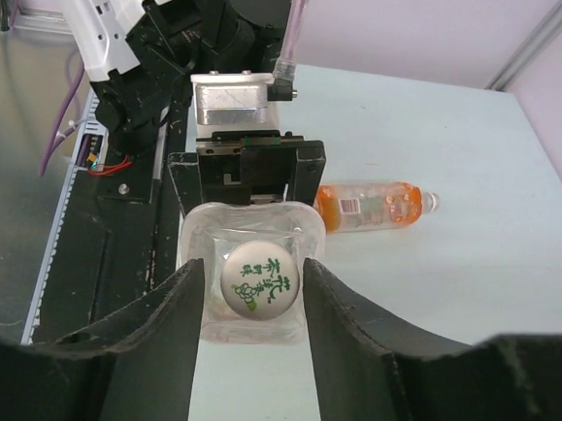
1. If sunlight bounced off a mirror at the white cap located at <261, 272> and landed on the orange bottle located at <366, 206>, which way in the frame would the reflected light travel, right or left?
right
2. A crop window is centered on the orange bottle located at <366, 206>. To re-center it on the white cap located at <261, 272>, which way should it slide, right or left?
left
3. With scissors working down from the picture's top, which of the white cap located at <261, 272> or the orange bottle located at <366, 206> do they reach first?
the orange bottle
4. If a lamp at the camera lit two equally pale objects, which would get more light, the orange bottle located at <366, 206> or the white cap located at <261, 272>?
the white cap
